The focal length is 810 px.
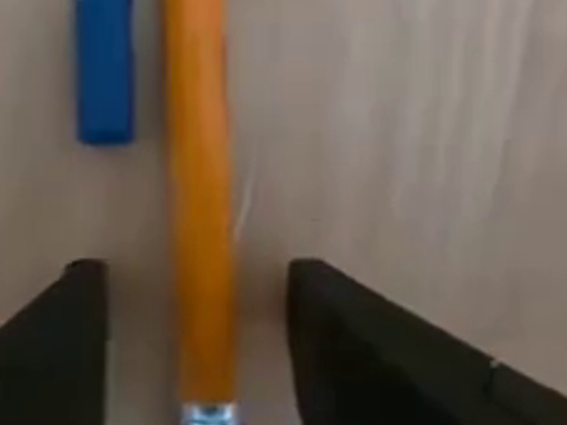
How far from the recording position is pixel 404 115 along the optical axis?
11.4 centimetres

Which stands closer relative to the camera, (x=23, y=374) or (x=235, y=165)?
(x=23, y=374)

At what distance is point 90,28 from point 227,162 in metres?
0.024

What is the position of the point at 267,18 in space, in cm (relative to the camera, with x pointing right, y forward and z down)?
(-0.2, 10.7, -2.6)

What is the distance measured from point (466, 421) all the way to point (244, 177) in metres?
0.049

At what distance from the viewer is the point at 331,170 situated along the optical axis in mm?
112

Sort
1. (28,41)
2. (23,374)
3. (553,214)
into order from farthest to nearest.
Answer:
1. (553,214)
2. (28,41)
3. (23,374)

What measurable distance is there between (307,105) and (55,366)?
53mm

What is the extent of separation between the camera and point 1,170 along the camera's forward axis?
0.329 ft

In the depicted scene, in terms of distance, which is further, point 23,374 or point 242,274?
point 242,274

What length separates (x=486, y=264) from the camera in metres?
0.120

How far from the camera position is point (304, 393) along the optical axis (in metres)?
0.101

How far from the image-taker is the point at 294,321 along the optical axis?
10.5 cm

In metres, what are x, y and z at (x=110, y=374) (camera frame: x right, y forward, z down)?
(-0.023, 0.108, 0.022)

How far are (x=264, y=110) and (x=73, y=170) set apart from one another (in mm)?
27

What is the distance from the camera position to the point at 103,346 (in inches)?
3.57

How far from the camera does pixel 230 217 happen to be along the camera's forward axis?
0.109 metres

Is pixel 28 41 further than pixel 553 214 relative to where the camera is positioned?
No

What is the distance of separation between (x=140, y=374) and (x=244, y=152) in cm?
3.3

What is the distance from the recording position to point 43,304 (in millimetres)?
87

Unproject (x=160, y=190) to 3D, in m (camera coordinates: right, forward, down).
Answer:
(-0.017, 0.106, -0.003)

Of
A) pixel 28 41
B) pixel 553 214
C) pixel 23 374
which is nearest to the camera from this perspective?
pixel 23 374
